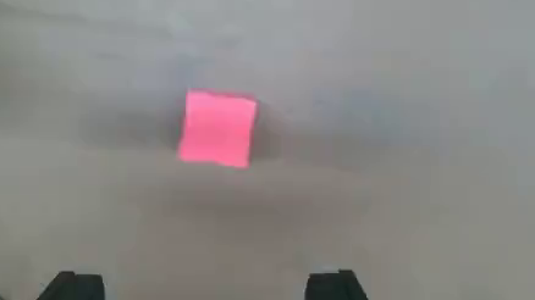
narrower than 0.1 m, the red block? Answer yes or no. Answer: yes
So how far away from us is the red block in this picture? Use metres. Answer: 0.408
